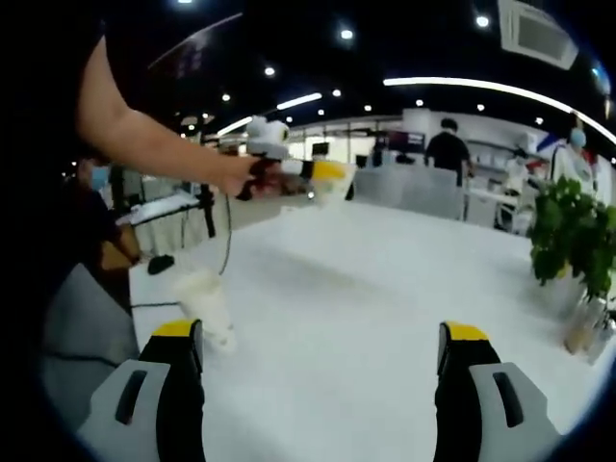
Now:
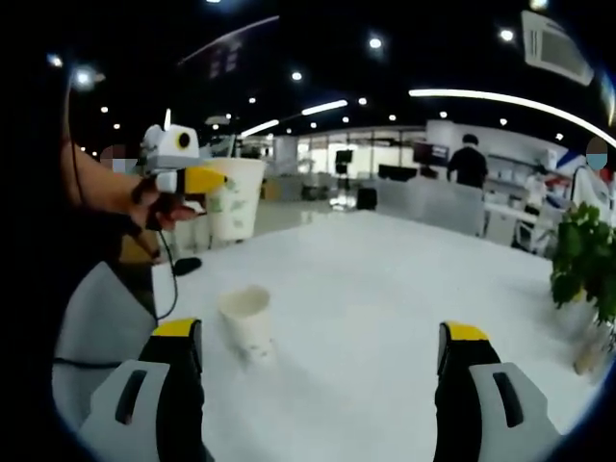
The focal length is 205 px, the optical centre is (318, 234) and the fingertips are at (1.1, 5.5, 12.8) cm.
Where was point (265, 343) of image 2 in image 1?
[225, 331]
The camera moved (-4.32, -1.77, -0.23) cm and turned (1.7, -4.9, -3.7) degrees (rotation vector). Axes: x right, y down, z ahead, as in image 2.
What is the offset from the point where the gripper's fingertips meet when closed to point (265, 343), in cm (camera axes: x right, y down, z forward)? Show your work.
Match in image 1: (225, 331)
Lens distortion: too large to triangulate
Depth ~ 24.2 cm
Right of the camera ~ -7.2 cm
Down from the camera ~ 14.9 cm
Offset = (right, down, depth) - fingertips = (-7.2, 14.9, 24.2) - (1.1, 5.5, 12.8) = (-8.3, 9.4, 11.4) cm
Is that point where the fingertips would close? no
